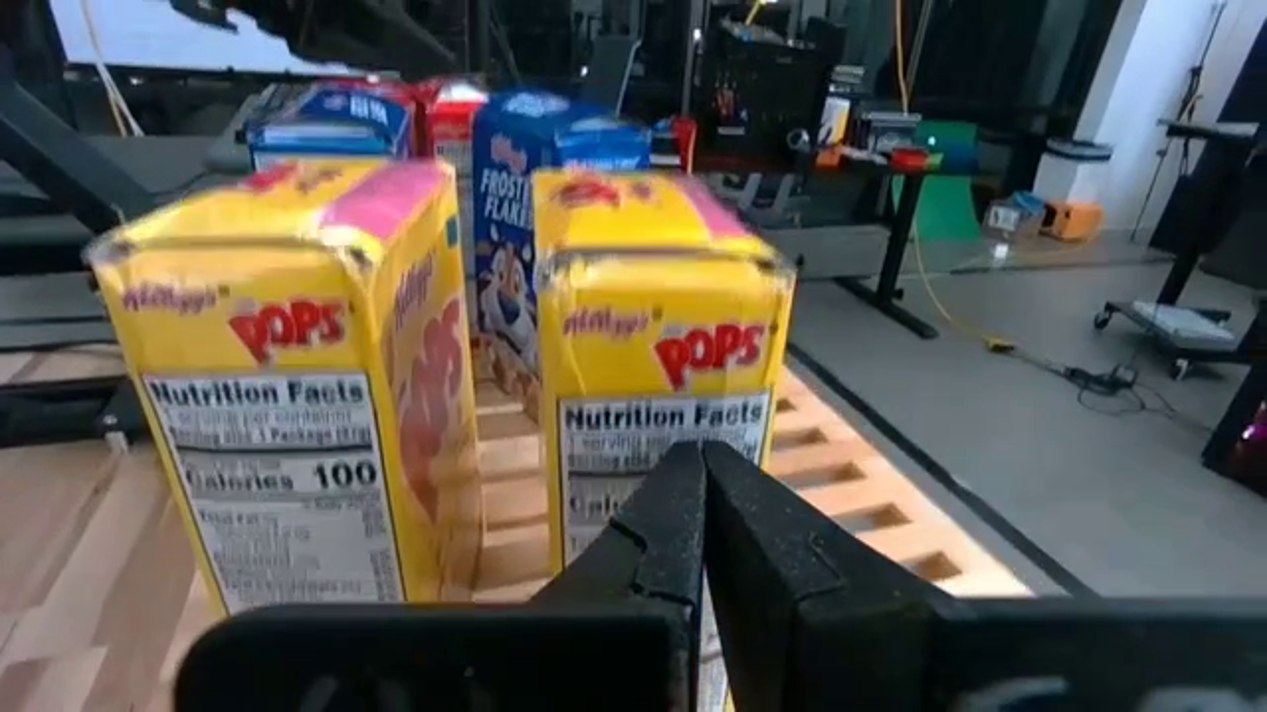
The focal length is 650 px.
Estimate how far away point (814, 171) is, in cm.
240.6
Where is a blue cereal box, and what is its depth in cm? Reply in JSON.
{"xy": [345, 121], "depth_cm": 19.6}
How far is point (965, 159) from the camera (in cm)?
325.0
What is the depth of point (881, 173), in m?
2.617
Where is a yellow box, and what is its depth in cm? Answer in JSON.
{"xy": [666, 287], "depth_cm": 10.0}
